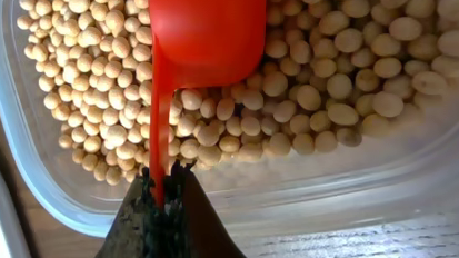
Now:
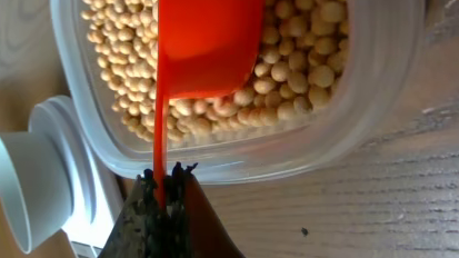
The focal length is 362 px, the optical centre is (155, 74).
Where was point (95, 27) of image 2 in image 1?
[35, 39]
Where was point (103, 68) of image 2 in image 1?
[47, 92]
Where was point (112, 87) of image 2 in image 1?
[60, 116]
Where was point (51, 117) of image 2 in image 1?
out of view
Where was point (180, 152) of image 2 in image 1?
hidden
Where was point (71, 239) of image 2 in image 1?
out of view
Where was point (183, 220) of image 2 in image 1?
on the gripper
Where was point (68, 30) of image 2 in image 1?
out of view
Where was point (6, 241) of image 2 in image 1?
out of view
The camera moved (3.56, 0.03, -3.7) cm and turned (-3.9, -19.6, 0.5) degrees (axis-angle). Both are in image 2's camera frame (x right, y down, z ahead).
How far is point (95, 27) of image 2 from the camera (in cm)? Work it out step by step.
In image 1: (35, 39)
Lens distortion: small
With the camera's turn undone = (35, 39) rotated by (3.9, 19.6, -0.5) degrees = (162, 17)
Parallax in x = 162 - 95 = 67 px
Pixels from centre = 162 - 155 = 7 px
Depth = (focal length · move right - pixels from centre · move ahead) / parallax = (362 · 3.56 - 7 · (-3.7)) / 67 = (1288.72 - (-25.9)) / 67 = 1314.62 / 67 = 19.6 cm
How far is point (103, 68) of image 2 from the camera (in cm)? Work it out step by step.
In image 1: (47, 92)
Lens distortion: small
With the camera's turn undone = (47, 92) rotated by (3.9, 19.6, -0.5) degrees = (174, 67)
Parallax in x = 174 - 103 = 71 px
Pixels from centre = 174 - 155 = 19 px
Depth = (focal length · move right - pixels from centre · move ahead) / parallax = (362 · 3.56 - 19 · (-3.7)) / 71 = (1288.72 - (-70.3)) / 71 = 1359.02 / 71 = 19.1 cm
